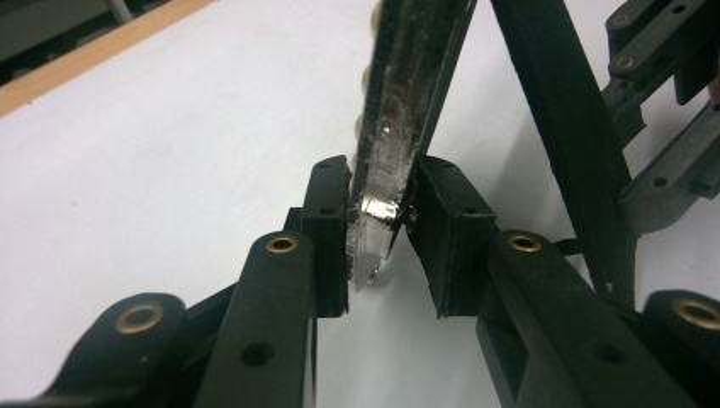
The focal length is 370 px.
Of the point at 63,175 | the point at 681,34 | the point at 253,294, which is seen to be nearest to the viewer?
the point at 253,294

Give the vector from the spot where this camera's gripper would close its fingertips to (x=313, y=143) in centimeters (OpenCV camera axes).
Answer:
(-3.4, -3.3, 12.1)

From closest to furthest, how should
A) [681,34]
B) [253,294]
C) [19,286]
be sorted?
[253,294], [681,34], [19,286]

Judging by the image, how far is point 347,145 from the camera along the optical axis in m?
0.225

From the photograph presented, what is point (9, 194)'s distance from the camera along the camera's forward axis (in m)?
0.216

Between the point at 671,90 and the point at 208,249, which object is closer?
the point at 208,249

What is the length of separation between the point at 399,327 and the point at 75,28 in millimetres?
1892

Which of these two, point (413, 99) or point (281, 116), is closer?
point (413, 99)

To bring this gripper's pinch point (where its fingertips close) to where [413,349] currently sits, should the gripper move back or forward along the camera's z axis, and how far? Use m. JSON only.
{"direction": "forward", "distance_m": 0.038}

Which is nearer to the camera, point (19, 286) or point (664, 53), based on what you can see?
point (664, 53)

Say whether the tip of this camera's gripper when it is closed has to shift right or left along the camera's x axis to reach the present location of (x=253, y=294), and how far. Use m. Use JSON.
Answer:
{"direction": "left", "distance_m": 0.023}

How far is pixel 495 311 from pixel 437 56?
54 mm

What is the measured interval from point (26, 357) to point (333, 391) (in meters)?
0.130

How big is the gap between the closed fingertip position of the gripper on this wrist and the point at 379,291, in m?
0.070

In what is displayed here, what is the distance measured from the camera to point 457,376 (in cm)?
13.8

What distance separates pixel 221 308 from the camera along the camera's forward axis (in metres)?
0.070

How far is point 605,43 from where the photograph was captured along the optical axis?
284mm

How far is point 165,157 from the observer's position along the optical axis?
22.9cm

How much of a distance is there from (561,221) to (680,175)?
0.075 meters

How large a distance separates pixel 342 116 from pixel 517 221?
5.03 inches

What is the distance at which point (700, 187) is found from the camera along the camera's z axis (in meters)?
0.109

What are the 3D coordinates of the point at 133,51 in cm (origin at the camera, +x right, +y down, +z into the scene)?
(-20.1, -13.5, 32.4)

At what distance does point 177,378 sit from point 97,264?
15.7cm

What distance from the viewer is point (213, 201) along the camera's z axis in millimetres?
203

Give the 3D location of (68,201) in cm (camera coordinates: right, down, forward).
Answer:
(-16.7, -0.2, 20.9)

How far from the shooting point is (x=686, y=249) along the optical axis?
0.544 ft

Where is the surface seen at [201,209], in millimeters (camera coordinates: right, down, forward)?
(-86, 3, 199)
